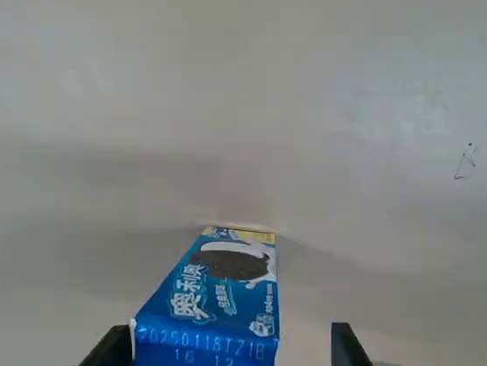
Question: How far is the box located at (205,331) from where the picture was taken? Round it.
Answer: approximately 14 cm

Question: how much left or right till im lined up with the box
Round it.
Answer: left: 1 cm

